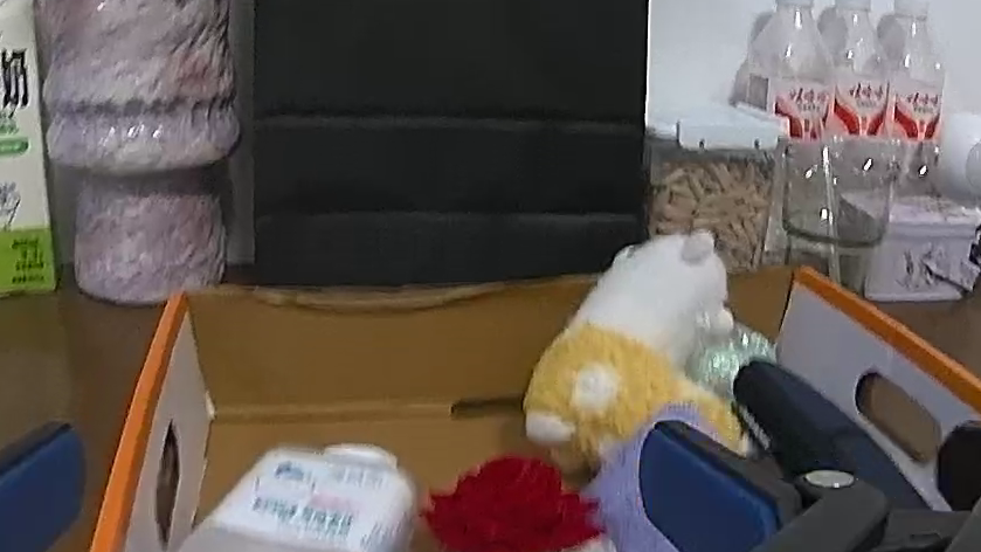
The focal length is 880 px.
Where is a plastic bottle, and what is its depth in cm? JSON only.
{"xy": [303, 525], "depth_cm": 27.3}
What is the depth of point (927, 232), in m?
0.556
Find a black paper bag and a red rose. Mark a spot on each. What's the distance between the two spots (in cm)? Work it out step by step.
Black paper bag: at (449, 40), depth ≈ 53.9 cm
Red rose: at (513, 513), depth ≈ 28.1 cm
Gap across the image ≈ 21.0 cm
Depth gap = 53.9 - 28.1 = 25.8 cm
Straight-line distance = √(gap across the image² + depth gap²) = √(21.0² + 25.8²) = 33.3 cm
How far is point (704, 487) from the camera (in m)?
0.117
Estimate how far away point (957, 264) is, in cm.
56.0
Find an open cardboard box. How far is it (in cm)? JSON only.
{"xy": [139, 461], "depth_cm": 27.0}
